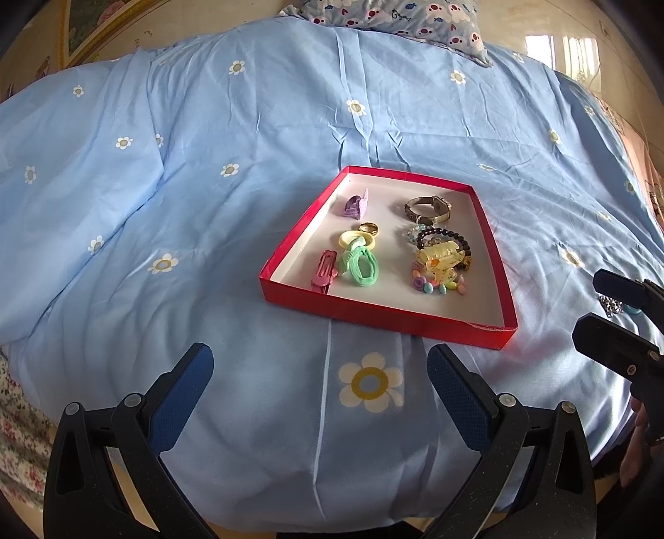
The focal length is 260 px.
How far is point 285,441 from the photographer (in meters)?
0.14

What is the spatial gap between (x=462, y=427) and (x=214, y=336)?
8.19 inches

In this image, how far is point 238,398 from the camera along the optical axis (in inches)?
6.70

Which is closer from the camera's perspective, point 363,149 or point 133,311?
point 133,311

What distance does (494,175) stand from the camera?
0.41 m

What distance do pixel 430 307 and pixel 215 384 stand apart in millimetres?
190

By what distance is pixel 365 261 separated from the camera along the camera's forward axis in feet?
0.80

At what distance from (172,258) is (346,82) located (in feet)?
1.74

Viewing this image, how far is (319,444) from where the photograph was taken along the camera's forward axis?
140 mm

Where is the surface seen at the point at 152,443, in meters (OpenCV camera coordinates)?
(-0.047, 0.048, 0.048)

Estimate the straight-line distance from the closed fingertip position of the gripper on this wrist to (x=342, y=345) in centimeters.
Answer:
6.6

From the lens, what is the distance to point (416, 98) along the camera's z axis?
491mm

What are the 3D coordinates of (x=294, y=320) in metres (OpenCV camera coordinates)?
(-0.021, 0.040, 0.212)

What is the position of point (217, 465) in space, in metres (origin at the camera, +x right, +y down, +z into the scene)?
(-0.073, 0.137, 0.132)

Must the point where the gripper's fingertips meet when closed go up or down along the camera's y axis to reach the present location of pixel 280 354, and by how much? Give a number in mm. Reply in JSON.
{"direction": "down", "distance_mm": 30}

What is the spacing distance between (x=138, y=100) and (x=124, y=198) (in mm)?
348

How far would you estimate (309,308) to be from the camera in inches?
8.11

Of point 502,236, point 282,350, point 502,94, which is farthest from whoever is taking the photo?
point 502,94

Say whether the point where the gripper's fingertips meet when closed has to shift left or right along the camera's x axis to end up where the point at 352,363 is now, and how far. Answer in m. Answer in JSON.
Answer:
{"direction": "right", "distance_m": 0.024}

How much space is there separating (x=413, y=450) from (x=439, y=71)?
761 millimetres

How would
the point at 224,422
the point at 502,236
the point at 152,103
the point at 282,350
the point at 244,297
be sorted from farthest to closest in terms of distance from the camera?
the point at 152,103
the point at 502,236
the point at 244,297
the point at 282,350
the point at 224,422

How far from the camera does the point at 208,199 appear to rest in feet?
1.50

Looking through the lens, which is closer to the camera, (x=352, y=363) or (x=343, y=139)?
(x=352, y=363)

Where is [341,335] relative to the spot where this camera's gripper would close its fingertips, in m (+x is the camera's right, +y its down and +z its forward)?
(0.017, 0.014, 0.066)

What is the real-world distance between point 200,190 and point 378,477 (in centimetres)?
57.0

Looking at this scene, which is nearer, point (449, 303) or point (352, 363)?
point (352, 363)

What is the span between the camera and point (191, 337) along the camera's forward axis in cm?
22.2
